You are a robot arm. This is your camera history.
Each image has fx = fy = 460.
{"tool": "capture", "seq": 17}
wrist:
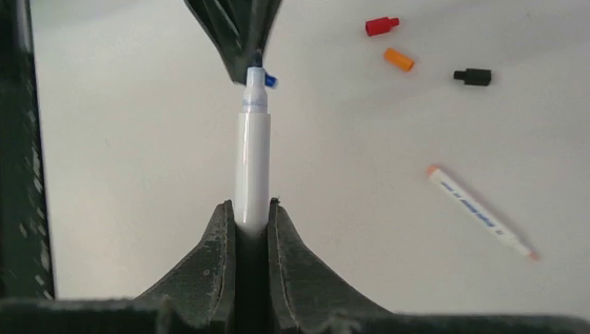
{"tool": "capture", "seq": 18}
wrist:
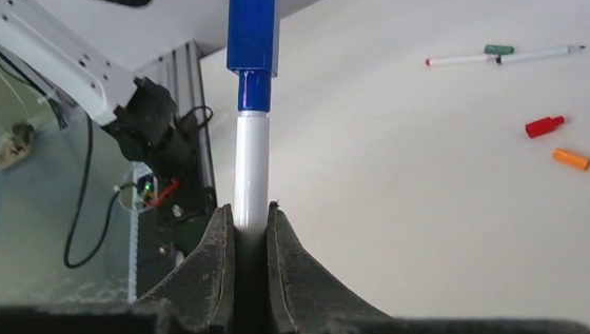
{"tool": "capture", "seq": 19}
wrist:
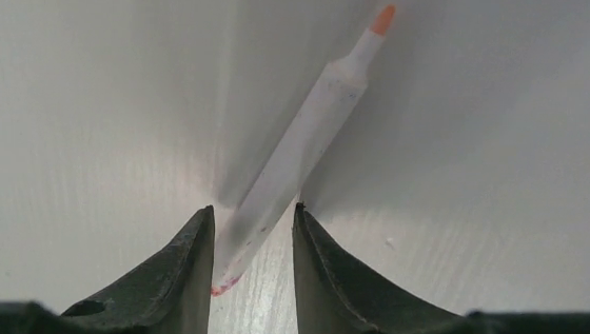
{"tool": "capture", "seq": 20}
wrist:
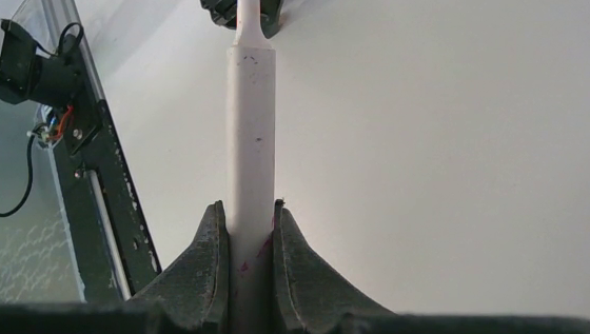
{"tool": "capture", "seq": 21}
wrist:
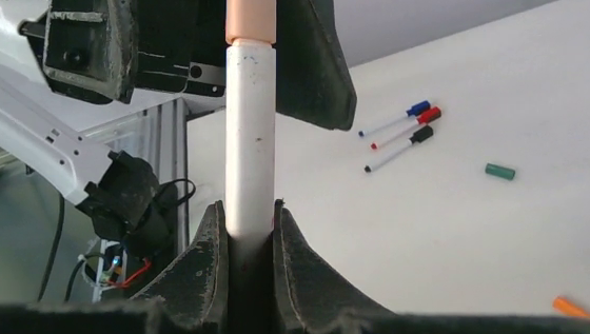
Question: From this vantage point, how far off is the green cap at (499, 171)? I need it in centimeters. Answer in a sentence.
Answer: The distance from the camera to the green cap at (499, 171) comes out to 54.6 cm.

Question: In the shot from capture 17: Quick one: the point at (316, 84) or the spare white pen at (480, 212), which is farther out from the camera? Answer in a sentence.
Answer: When the spare white pen at (480, 212) and the point at (316, 84) are compared by camera distance, the farther is the point at (316, 84).

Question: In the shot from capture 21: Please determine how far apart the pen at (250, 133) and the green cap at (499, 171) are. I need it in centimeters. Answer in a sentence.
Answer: The 3D distance between the pen at (250, 133) and the green cap at (499, 171) comes to 50.4 cm.

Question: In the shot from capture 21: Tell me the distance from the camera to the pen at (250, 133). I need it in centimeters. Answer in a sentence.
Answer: By my estimate, the pen at (250, 133) is 10.7 cm from the camera.

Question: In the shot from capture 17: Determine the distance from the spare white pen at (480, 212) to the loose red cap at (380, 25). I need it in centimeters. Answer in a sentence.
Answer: Taking depth into account, the spare white pen at (480, 212) and the loose red cap at (380, 25) are 21.6 cm apart.

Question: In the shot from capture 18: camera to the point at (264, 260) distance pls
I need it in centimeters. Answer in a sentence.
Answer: The estimated depth of the point at (264, 260) from the camera is 9.8 cm.

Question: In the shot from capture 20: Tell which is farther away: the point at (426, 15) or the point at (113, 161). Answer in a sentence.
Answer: Of the point at (426, 15) and the point at (113, 161), the one with the larger depth is the point at (113, 161).

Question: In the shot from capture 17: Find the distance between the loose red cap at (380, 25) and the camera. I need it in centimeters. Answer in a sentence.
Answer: Looking through the camera, the loose red cap at (380, 25) is about 48.4 cm away.

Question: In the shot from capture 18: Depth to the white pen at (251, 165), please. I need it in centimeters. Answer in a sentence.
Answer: Relative to the camera, the white pen at (251, 165) sits at a depth of 12.1 cm.

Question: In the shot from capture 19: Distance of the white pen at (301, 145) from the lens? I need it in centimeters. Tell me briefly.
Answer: The white pen at (301, 145) sits 14.2 cm from the camera.

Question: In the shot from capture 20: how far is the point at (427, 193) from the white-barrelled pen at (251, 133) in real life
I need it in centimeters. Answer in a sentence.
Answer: Between the white-barrelled pen at (251, 133) and the point at (427, 193), the distance is 25.7 cm.

